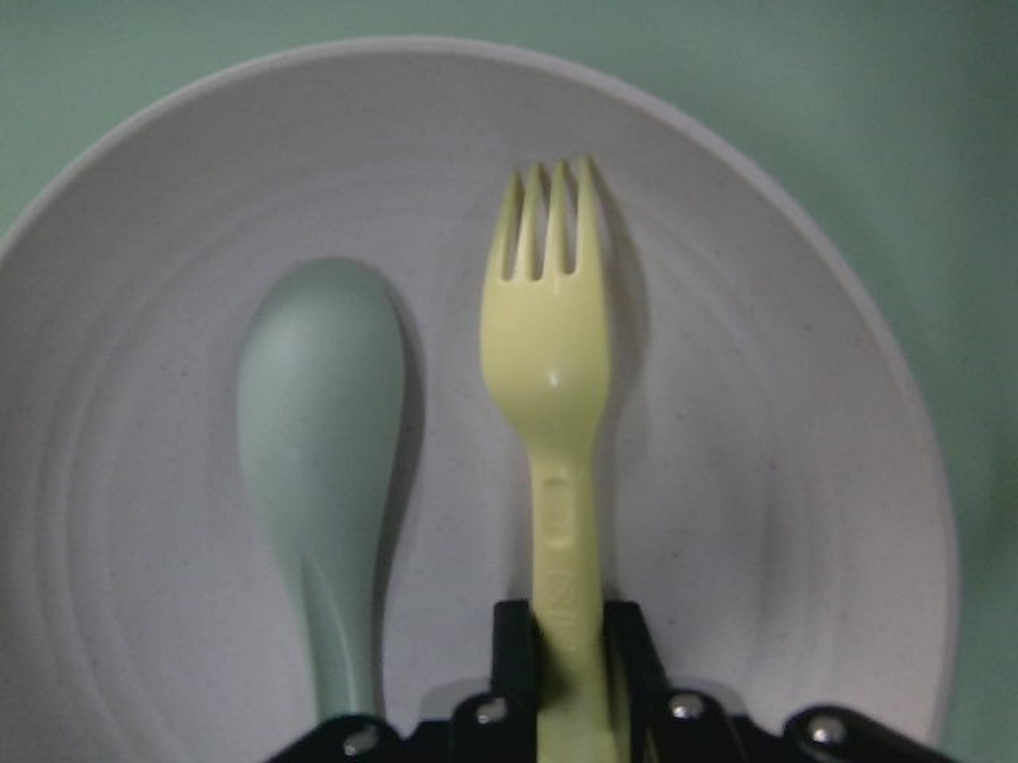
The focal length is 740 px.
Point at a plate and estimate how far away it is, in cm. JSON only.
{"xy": [780, 536], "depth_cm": 14.6}
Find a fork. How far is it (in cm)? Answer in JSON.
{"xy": [546, 356], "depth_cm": 14.3}
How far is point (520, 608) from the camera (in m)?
0.155
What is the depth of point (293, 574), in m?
0.152
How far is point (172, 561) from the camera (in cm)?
16.1
